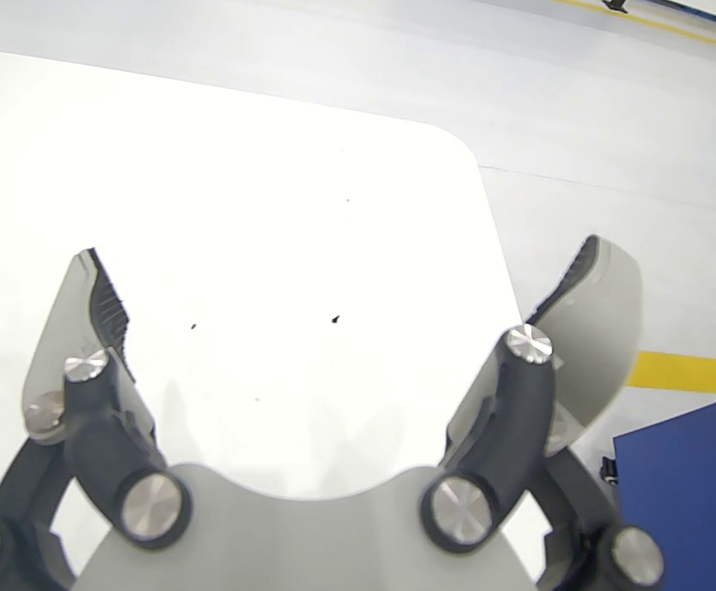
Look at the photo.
1. Is the point at x=11, y=322 set back farther from the camera than the point at x=698, y=252?
No
2. In this image, which is closer: the point at x=491, y=314 or the point at x=601, y=214?
The point at x=491, y=314
3. What distance separates the point at x=206, y=444 from the camera?
22.8 cm
4. Between the point at x=698, y=252 and the point at x=491, y=314, how far is it?
156.9 cm
5. Could you estimate how far the point at x=220, y=169 is from the camera?
32.5 cm
6. What's the range from the camera to the point at x=258, y=258?
29.3 cm
